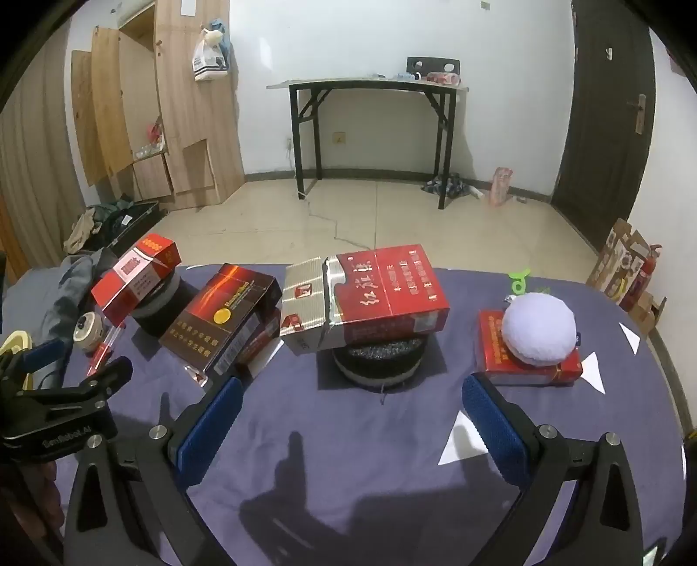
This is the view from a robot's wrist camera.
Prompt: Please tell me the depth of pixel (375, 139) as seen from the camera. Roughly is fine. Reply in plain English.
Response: The depth at pixel (375, 139) is 5 ft.

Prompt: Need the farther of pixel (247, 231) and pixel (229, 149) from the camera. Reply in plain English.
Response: From the camera's viewpoint, the farther of pixel (247, 231) and pixel (229, 149) is pixel (229, 149).

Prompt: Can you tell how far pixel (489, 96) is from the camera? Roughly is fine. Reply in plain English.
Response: The z-distance from the camera to pixel (489, 96) is 4 ft.

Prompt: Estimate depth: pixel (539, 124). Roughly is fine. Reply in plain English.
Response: The camera's distance to pixel (539, 124) comes out to 4 ft.

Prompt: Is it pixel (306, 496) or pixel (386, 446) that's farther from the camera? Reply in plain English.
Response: Seen from the camera, of pixel (306, 496) and pixel (386, 446) the further one is pixel (386, 446).

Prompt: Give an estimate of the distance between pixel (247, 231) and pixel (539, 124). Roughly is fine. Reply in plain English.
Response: In the real scene, pixel (247, 231) and pixel (539, 124) are separated by 7 ft, point to point.

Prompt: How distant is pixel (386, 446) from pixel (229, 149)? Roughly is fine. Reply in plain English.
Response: The actual distance between pixel (229, 149) and pixel (386, 446) is close to 7 ft.

